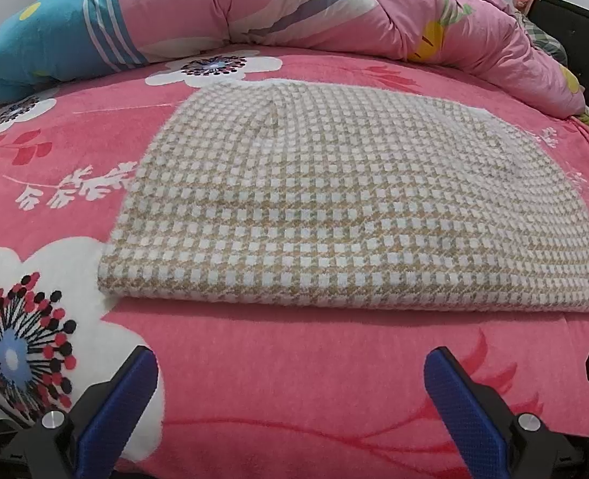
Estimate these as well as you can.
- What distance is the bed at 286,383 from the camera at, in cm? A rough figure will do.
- About 18 cm from the camera.
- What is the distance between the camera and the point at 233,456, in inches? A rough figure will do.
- Close to 6 in.
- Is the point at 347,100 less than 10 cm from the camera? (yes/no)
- No.
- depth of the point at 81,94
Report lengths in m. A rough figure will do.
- About 0.50 m from the camera.
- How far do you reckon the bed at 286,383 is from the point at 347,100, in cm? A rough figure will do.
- Just about 27 cm.
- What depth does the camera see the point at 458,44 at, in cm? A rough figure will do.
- The camera is 61 cm from the point at 458,44.
